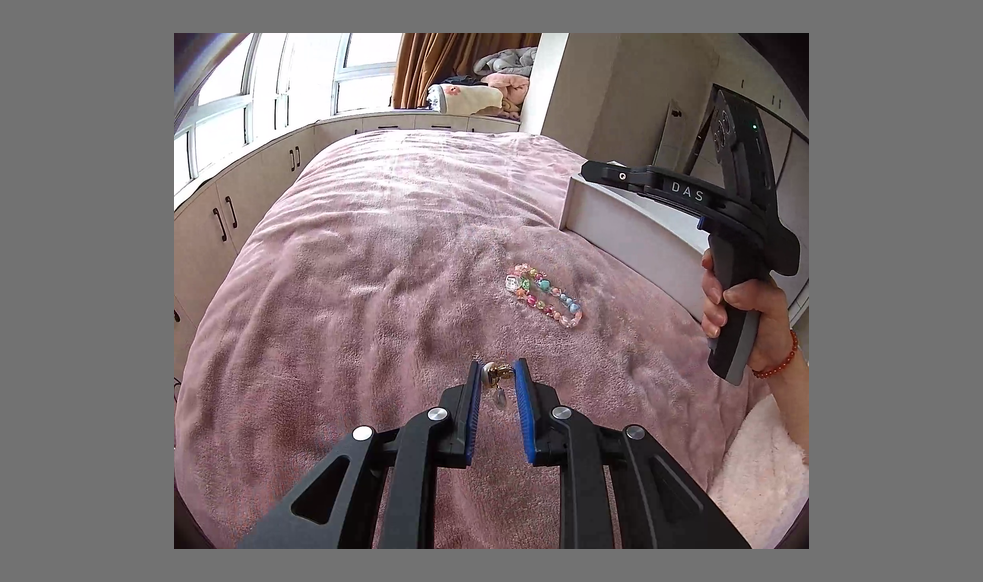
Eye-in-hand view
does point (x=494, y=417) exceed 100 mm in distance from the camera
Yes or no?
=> yes
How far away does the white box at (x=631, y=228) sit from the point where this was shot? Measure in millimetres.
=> 289 mm
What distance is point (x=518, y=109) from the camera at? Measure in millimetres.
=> 1336 mm
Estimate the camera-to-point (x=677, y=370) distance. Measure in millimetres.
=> 214 mm
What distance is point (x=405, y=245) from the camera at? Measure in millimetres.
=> 250 mm
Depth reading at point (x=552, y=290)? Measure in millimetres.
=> 256 mm
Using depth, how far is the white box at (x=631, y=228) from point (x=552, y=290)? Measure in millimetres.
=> 161 mm
